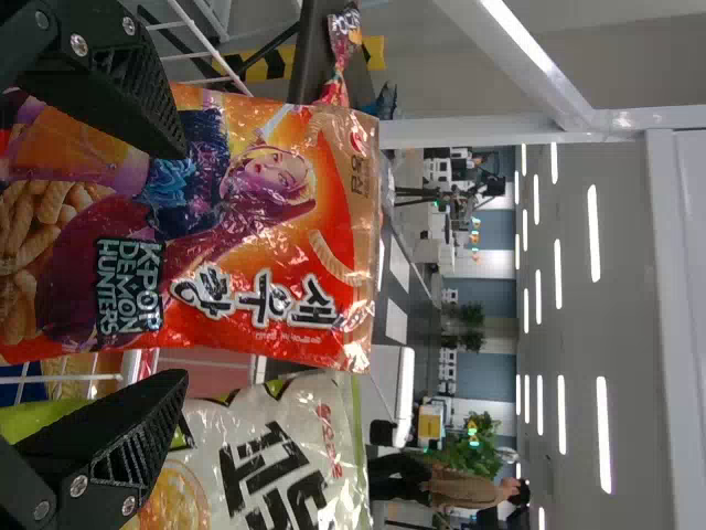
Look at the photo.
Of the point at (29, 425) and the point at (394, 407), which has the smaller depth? the point at (29, 425)
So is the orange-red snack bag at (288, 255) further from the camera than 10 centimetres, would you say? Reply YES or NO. YES
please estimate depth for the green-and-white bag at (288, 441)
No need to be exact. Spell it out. twenty-five centimetres
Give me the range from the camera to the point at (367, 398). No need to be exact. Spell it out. three hundred nineteen centimetres
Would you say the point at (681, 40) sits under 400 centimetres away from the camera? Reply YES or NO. YES
